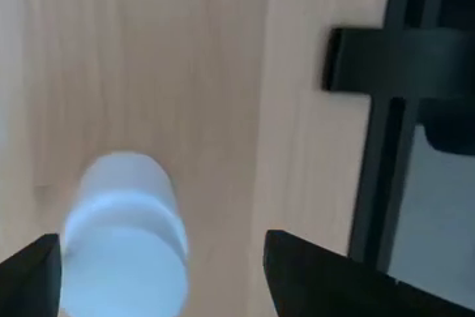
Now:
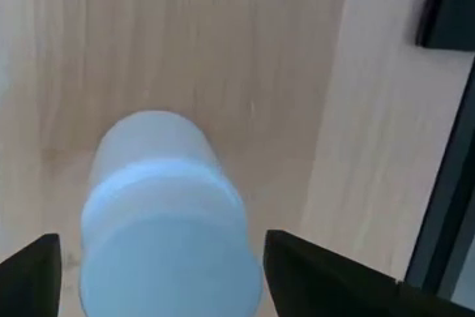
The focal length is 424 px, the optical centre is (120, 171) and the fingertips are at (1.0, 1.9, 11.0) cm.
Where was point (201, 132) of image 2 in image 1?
[160, 166]
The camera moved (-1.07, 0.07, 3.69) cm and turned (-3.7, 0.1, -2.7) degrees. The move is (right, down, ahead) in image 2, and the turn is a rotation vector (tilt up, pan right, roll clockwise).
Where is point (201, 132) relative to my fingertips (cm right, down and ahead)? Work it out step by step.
Same point in image 1: (160, 166)
Lens distortion: small
With the camera's turn undone = (160, 166) rotated by (3.7, -0.1, 2.7) degrees = (160, 140)
Parallax in x = 160 - 201 = -41 px
Pixels from centre = 160 - 120 = 40 px
Depth = (focal length * move right - pixels from centre * move ahead) / parallax = (424 * (-1.07) - 40 * 3.69) / (-41) = (-453.68 - 147.6) / (-41) = -601.28 / (-41) = 14.7 cm
Right of the camera = (x - centre x) * depth / focal length = (201 - 120) * 14.7 / 424 = 2.8 cm
Down from the camera = (y - centre y) * depth / focal length = (132 - 171) * 14.7 / 424 = -1.4 cm
Offset = (right, down, depth) - fingertips = (2.8, -1.4, 14.7) - (1.0, 1.9, 11.0) = (1.8, -3.3, 3.7) cm
If I closed now, would that point be between the fingertips? no
